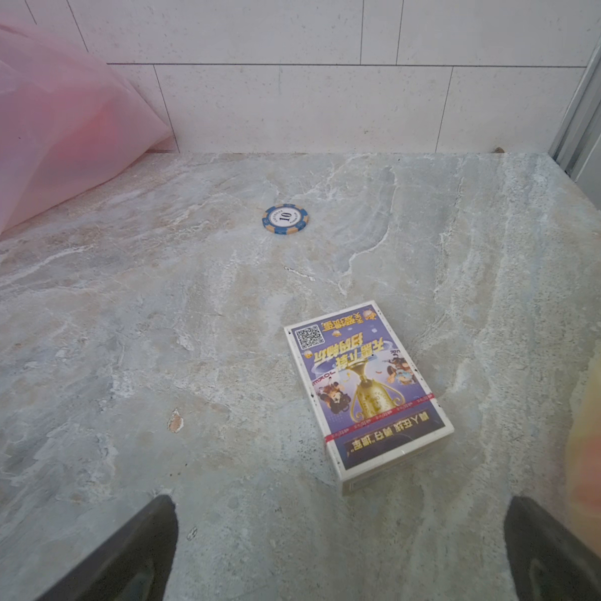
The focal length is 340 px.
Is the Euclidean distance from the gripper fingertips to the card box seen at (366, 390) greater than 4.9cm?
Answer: yep
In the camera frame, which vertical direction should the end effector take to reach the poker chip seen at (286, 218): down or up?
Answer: up
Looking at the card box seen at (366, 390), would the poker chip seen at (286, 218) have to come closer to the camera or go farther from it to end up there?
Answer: closer
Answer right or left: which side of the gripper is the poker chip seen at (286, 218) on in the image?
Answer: left
